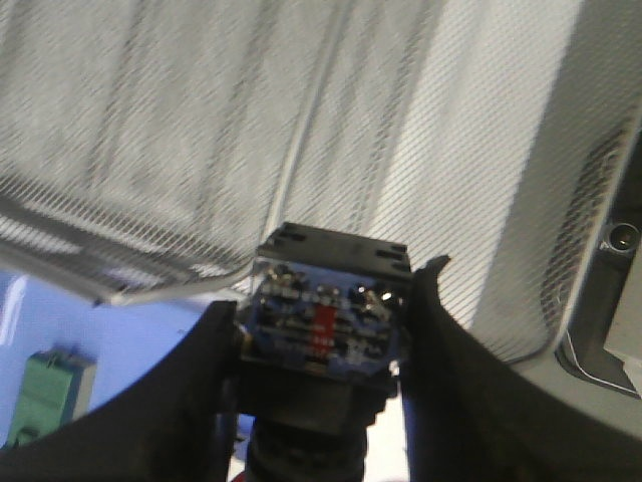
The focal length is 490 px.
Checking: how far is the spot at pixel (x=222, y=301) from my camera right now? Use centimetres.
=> 11.9
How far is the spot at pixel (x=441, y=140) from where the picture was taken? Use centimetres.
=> 34.1
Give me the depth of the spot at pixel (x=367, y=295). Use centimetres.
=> 10.5
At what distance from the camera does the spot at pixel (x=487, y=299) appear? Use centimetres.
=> 33.7
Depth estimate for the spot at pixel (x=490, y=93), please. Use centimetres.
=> 33.3
